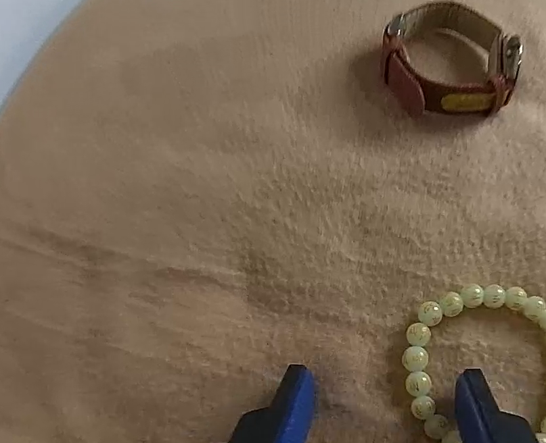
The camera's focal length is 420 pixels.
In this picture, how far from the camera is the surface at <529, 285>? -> About 12.0 centimeters
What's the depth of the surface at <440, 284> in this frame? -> About 12.6 centimeters
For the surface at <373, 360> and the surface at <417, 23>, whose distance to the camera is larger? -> The surface at <417, 23>
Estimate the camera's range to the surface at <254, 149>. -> About 16.0 centimeters
